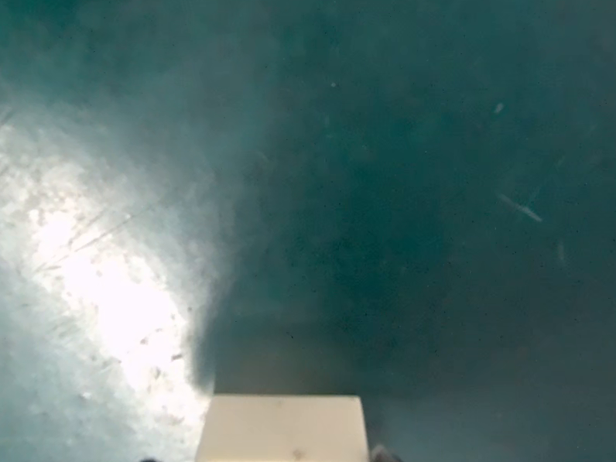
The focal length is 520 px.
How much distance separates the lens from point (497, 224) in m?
0.11

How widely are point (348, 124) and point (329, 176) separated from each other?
0.01 metres

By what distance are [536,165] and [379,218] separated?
0.03 m

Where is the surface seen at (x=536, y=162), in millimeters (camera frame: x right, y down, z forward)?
(44, -13, 107)

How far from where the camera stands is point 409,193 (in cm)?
10.8

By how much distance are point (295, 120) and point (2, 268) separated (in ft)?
0.23

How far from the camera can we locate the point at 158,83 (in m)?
0.10

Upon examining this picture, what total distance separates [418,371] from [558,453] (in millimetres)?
36

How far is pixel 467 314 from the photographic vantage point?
115 mm

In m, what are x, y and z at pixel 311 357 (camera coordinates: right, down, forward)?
(0.000, 0.025, 0.117)

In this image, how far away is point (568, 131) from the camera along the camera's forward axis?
10.6cm

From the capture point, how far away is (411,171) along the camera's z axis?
107 mm

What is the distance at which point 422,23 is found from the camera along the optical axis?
9.9 centimetres

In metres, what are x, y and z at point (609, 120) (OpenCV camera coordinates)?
(0.057, -0.020, 0.105)

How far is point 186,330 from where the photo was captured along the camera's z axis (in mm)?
115

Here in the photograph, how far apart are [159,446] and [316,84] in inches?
3.36

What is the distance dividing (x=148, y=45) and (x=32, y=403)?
0.08 meters

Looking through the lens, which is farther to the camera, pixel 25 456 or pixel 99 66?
pixel 25 456

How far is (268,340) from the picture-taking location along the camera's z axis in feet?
0.38

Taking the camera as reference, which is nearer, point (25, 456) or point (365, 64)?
point (365, 64)

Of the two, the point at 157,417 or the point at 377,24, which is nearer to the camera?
the point at 377,24
